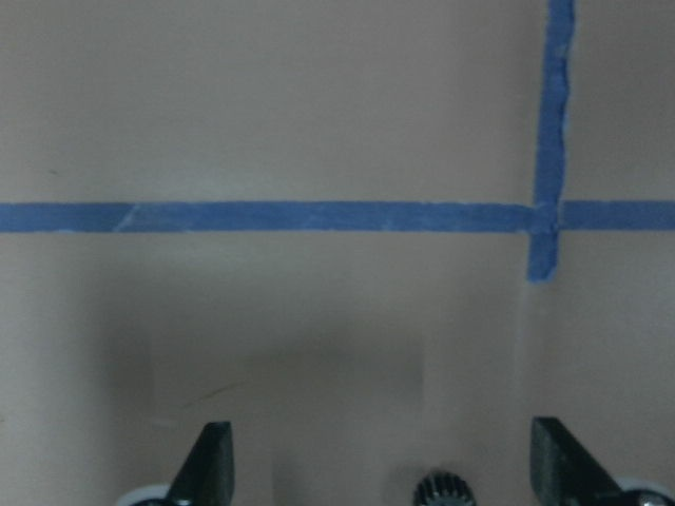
**Question:** Looking at this photo, what's the depth of the point at (434, 105)?
[1] 8.0 centimetres
[2] 4.1 centimetres
[3] 15.8 centimetres
**Answer:** 3

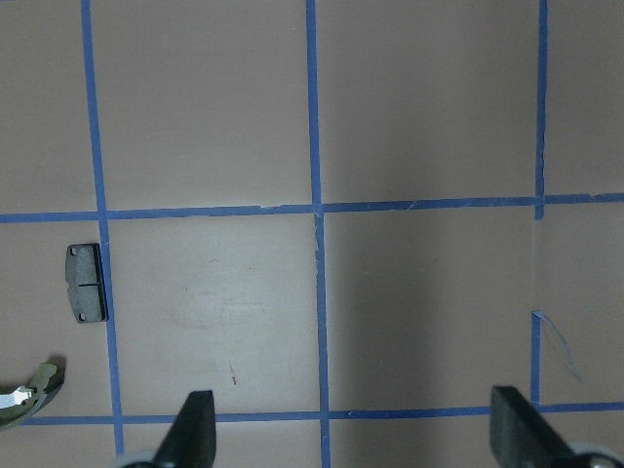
**Question:** Looking at this photo, what's the depth of the point at (5, 147)?
[1] 179.0 centimetres
[2] 49.4 centimetres
[3] 94.1 centimetres
[4] 26.0 centimetres
**Answer:** 2

